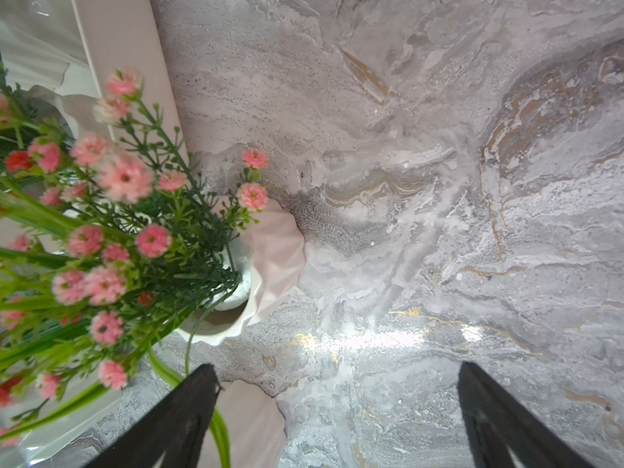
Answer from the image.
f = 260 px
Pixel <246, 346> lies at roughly 0.263 m from the camera.
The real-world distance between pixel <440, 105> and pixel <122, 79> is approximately 0.188 m.
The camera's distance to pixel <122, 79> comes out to 0.081 m.
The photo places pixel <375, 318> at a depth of 0.221 m.
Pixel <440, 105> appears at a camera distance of 0.184 m.
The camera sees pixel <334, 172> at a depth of 0.214 m.
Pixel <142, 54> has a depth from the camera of 0.210 m.
